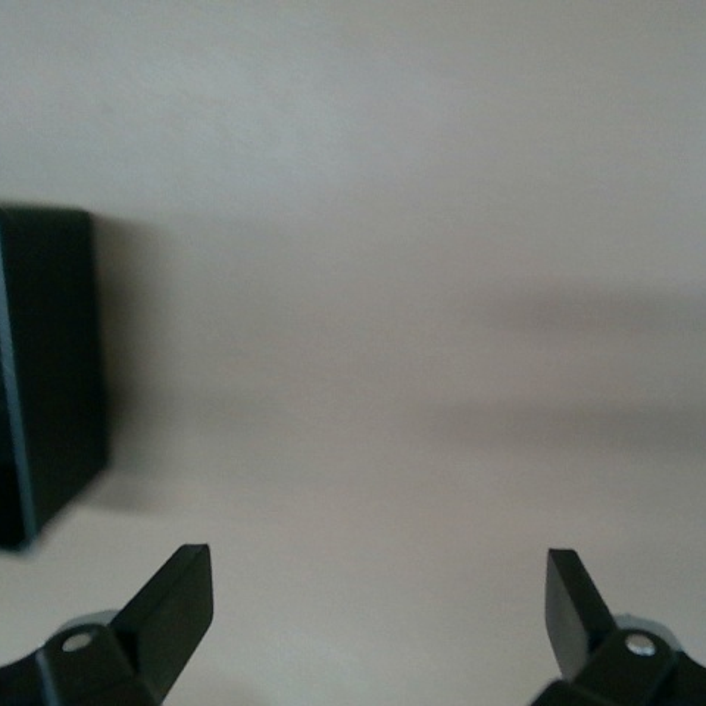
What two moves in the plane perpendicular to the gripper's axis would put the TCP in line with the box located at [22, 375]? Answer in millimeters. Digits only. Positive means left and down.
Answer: (239, -24)
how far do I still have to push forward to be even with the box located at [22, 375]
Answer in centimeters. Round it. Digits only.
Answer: 20
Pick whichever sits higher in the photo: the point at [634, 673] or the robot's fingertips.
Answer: the robot's fingertips
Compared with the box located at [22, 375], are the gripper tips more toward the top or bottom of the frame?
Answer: bottom
